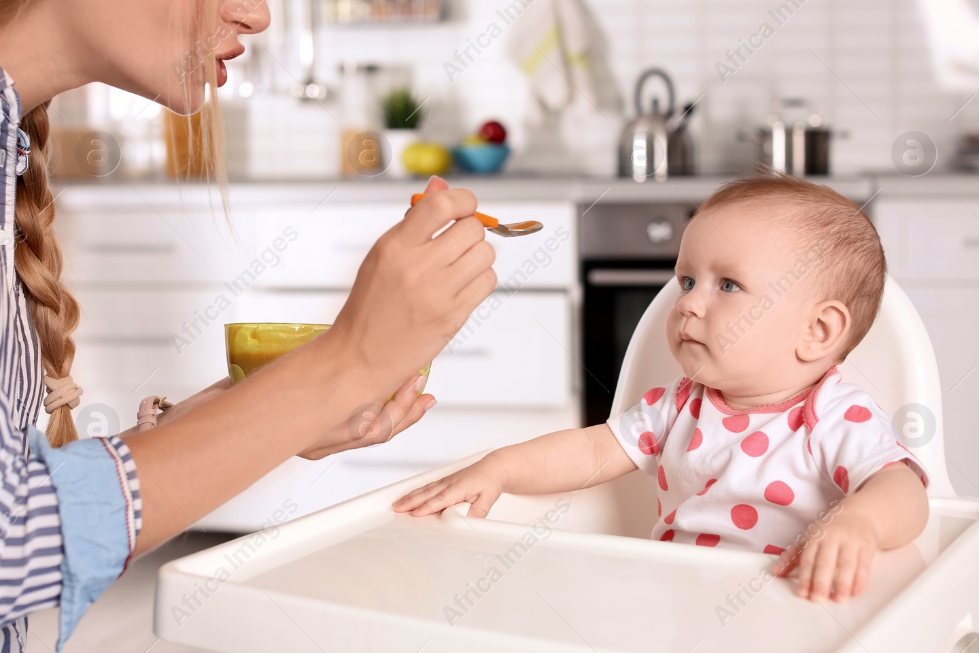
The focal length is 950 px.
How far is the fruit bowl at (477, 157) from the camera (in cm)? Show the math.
Opposite edges: (452, 155), (509, 155)
Actual size ≈ 16.4 cm
Apparent size = 509 − 452 = 57 px
Depth = focal length × actual size / apparent size = 950 × 16.4 / 57 = 273.3 cm
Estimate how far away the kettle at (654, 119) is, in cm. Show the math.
Opposite edges: (656, 67), (656, 180)
Actual size ≈ 29.9 cm
Apparent size = 180 − 67 = 113 px
Depth = focal length × actual size / apparent size = 950 × 29.9 / 113 = 251.4 cm
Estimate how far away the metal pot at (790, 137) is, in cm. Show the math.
Opposite edges: (796, 98), (796, 176)
Actual size ≈ 19.8 cm
Apparent size = 176 − 98 = 78 px
Depth = focal length × actual size / apparent size = 950 × 19.8 / 78 = 241.2 cm
